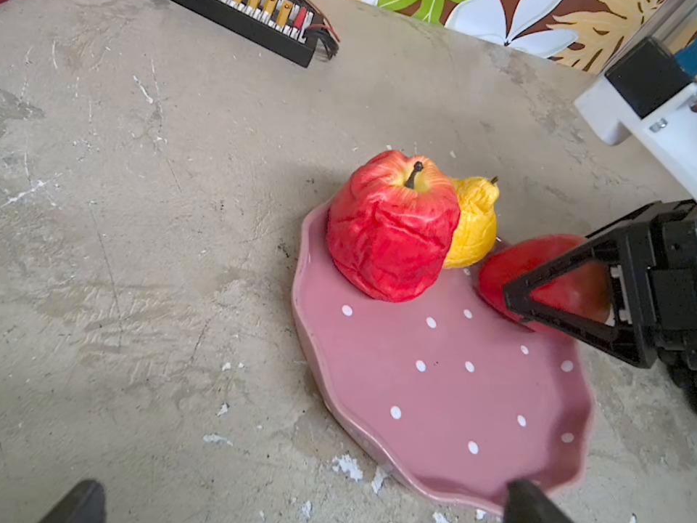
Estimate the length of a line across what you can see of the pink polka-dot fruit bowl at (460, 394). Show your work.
Actual size ≈ 17.8 cm
Opposite edges: (297, 267), (578, 480)
Size in the image = √((578 − 297)² + (480 − 267)²) = 353 px
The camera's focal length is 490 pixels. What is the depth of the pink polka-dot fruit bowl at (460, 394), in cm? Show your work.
Depth = focal length × actual size / size in the image = 490 × 17.8 / 353 = 24.7 cm
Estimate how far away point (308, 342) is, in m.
0.241
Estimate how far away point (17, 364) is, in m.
0.202
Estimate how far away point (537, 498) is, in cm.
8.7
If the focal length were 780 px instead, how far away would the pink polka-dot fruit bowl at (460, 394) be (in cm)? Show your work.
Depth = focal length × actual size / size in the image = 780 × 17.8 / 353 = 39.3 cm
